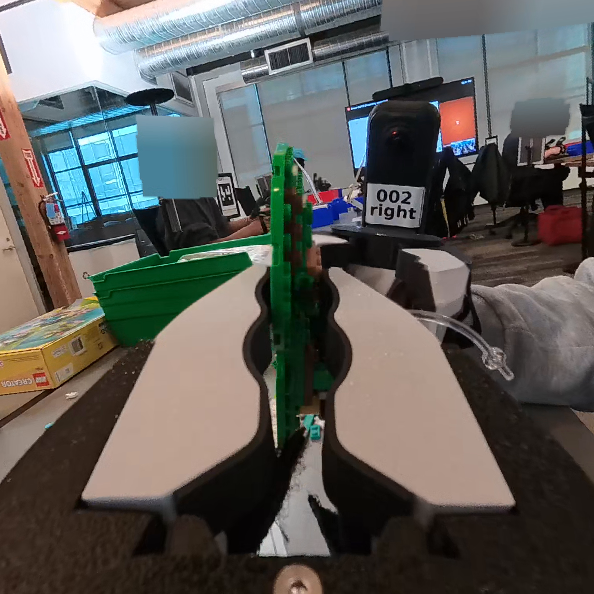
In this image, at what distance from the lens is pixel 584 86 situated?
4.966 metres

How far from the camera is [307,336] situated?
5.20 inches

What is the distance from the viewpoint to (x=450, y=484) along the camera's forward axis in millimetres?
65

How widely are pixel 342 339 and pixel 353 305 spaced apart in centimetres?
1.4

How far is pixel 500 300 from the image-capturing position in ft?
1.026

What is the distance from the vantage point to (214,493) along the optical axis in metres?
0.066

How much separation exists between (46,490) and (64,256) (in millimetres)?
4058

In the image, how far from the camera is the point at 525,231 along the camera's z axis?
3.907 m

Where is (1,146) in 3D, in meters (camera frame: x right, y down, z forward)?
(-2.297, -1.163, 3.267)

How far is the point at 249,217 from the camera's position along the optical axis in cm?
265.5

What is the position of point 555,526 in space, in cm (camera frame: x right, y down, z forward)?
(3.7, 3.3, 6.0)

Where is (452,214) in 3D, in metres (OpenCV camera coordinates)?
(1.259, -0.647, 3.372)

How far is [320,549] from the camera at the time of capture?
0.782 feet

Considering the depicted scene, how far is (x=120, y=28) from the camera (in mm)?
4464

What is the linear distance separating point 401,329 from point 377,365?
1.5 centimetres

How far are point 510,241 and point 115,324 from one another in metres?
4.298
